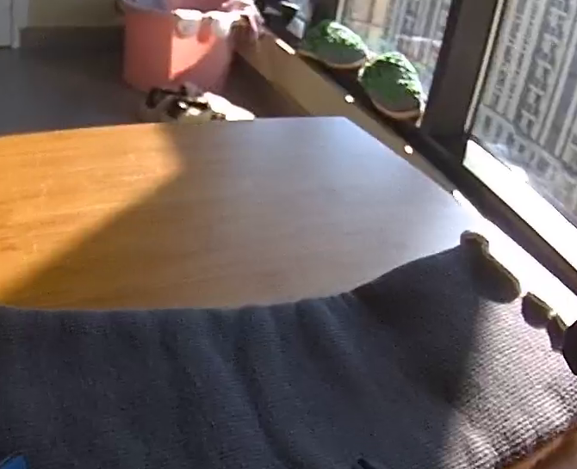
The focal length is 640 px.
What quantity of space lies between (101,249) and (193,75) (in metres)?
1.713

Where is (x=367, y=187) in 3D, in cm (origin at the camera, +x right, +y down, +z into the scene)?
(4.5, -2.7, 36.8)

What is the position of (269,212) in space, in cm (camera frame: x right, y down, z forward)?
(-0.9, -1.1, 32.1)

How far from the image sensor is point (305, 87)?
1.763m

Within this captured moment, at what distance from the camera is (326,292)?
0.273 meters

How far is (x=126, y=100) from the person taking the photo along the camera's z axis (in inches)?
73.12

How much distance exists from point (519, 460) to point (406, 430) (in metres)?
0.039

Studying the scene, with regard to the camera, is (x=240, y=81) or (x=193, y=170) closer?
(x=193, y=170)

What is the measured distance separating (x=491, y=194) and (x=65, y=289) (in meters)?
1.056

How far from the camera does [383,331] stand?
0.735 ft

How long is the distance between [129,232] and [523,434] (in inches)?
7.23

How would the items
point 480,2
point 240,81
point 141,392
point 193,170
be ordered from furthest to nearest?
point 240,81 > point 480,2 > point 193,170 > point 141,392

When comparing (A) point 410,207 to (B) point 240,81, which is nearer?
(A) point 410,207

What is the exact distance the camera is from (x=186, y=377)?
0.190 meters

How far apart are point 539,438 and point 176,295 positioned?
0.476ft

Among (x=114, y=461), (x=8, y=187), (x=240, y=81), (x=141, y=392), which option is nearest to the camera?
(x=114, y=461)

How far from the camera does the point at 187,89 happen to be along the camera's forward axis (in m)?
1.752

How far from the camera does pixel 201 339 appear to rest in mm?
204

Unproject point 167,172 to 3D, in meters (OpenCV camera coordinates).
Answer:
(-0.063, -0.033, 0.337)

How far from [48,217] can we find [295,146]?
0.169m

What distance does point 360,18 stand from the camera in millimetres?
1779

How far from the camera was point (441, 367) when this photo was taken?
0.209 meters

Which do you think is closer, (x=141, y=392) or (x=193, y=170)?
(x=141, y=392)
